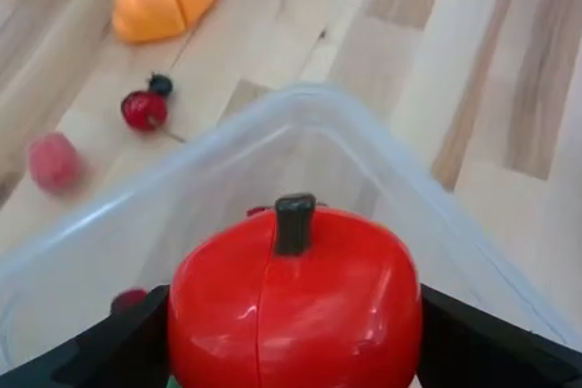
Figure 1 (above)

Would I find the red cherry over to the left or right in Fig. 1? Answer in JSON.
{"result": "left"}
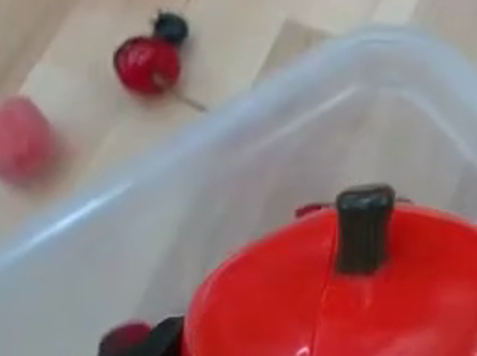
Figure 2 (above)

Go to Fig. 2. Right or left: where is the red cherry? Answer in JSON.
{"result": "left"}
